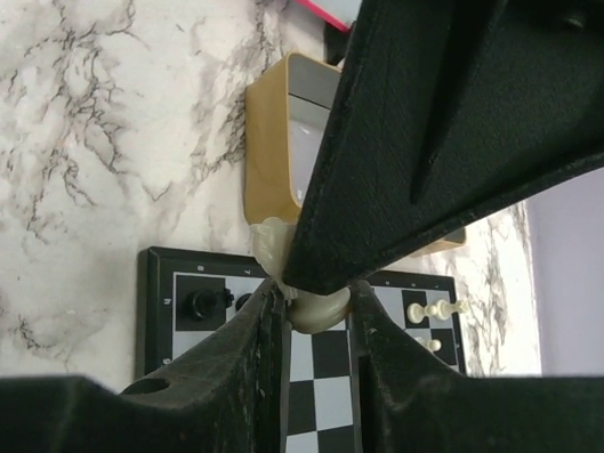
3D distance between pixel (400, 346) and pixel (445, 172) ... 4 cm
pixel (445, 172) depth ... 10 cm
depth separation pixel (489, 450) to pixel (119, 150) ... 27 cm
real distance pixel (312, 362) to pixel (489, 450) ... 31 cm
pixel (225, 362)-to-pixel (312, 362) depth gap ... 24 cm
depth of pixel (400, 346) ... 9 cm
